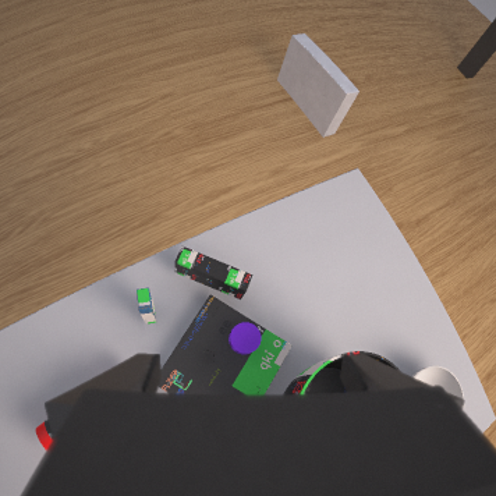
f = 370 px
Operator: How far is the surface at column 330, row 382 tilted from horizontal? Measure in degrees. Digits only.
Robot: 0
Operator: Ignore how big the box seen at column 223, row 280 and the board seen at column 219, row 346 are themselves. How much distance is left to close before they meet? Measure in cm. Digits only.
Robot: 1.2
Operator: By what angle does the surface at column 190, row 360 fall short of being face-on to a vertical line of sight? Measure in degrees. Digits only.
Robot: 0
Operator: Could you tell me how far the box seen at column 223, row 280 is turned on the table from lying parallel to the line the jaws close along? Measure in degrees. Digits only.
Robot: 21
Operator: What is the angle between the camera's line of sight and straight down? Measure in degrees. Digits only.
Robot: 24
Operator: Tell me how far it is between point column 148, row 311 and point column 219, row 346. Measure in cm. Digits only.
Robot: 10.7
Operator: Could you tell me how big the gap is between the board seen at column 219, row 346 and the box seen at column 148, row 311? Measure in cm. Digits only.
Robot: 3.9
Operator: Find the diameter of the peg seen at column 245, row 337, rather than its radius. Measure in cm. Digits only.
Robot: 3.9
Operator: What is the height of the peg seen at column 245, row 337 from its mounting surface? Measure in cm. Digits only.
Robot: 1.4
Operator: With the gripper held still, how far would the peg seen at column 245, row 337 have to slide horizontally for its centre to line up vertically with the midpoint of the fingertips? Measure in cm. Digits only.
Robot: 7.4
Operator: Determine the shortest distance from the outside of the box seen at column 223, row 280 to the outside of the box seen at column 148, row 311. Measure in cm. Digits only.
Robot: 5.1
